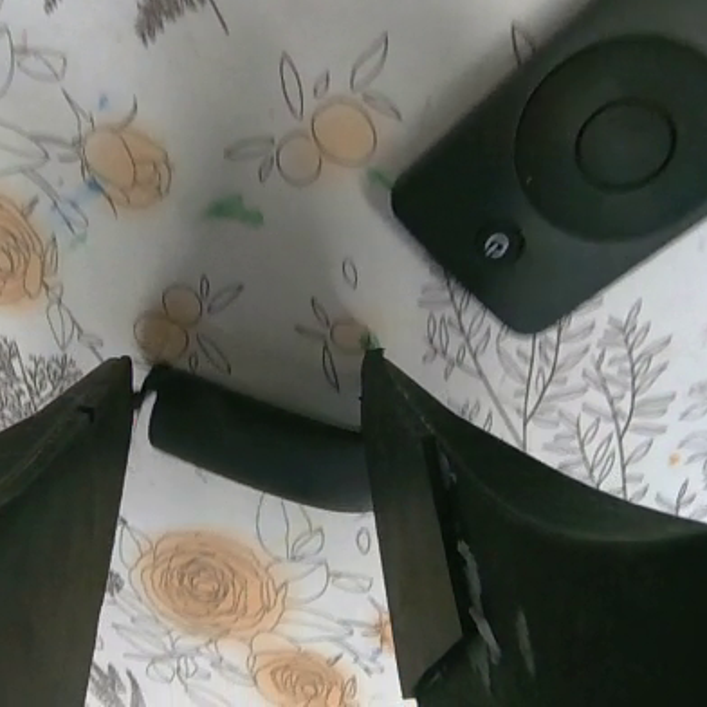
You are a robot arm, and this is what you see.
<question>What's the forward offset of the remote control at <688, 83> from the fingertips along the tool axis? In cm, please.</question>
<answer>0.8 centimetres.</answer>
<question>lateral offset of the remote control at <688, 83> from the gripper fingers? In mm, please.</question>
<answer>66 millimetres to the right.</answer>
